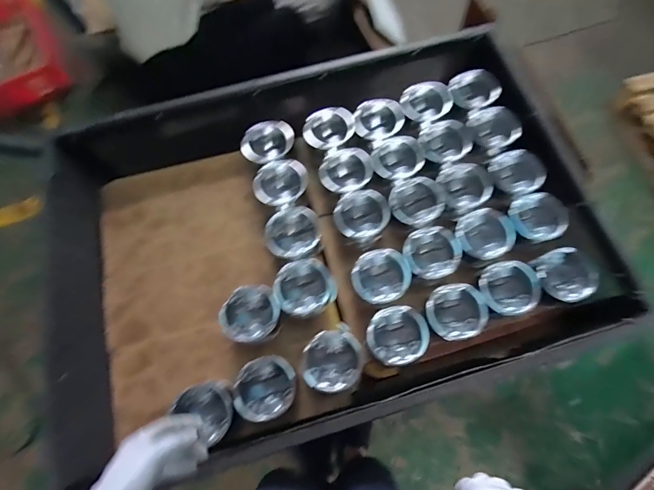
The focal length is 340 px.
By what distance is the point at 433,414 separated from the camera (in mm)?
1160

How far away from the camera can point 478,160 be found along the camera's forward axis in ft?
2.781

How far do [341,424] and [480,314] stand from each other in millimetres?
338

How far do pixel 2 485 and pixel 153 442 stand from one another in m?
1.142

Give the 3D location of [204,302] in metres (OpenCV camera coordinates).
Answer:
(-0.280, 0.132, 0.798)

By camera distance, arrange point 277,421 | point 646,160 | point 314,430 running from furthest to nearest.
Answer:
point 646,160, point 277,421, point 314,430

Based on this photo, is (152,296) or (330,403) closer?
(330,403)

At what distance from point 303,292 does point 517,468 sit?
1.015 m

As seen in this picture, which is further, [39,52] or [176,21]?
[39,52]

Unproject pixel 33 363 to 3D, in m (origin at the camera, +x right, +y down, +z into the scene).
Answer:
(-0.980, 0.397, 1.182)

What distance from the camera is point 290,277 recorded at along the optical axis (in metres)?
0.726

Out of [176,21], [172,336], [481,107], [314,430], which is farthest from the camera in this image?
[176,21]

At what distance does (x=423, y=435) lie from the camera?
3.704 ft

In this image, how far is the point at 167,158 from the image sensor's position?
110.5 cm

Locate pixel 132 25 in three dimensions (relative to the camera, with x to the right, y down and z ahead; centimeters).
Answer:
(-55.1, -62.2, 101.2)

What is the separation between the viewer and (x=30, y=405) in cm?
115.0

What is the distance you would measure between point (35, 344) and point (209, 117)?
0.954m

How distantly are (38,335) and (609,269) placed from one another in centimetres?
163.5

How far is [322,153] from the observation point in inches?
33.44

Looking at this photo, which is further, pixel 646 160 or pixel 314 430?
pixel 646 160

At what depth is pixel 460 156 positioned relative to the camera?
0.800 meters

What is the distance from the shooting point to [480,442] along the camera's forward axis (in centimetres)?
113.1

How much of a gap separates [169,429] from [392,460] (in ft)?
2.932
